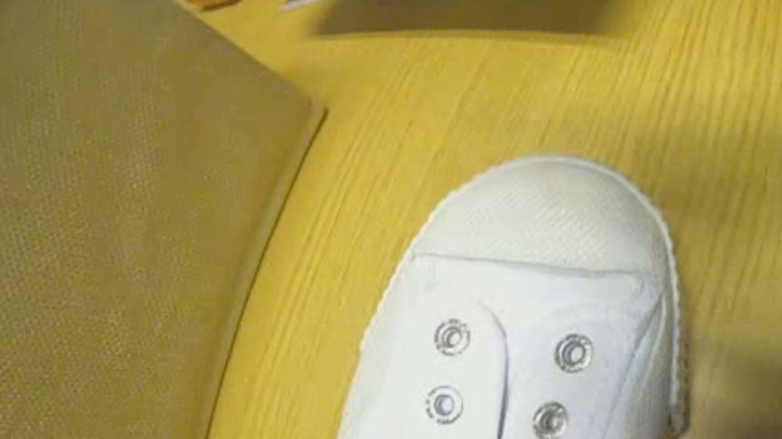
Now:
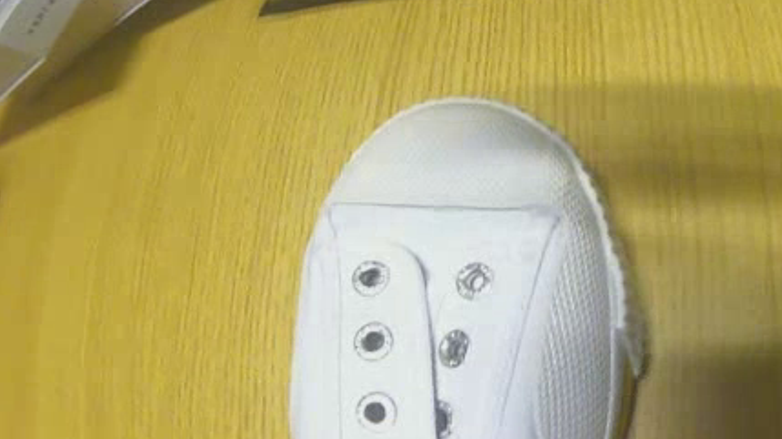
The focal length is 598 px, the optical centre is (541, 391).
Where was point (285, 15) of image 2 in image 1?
out of view
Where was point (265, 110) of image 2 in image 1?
out of view
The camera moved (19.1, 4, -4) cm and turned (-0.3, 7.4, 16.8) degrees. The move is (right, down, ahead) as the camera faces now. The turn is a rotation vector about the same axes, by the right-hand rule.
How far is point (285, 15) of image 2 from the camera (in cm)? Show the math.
Same point in image 1: out of view, so can't triangulate
Depth: about 21.1 cm
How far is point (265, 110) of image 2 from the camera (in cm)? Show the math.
Same point in image 1: out of view, so can't triangulate
Depth: about 20.7 cm
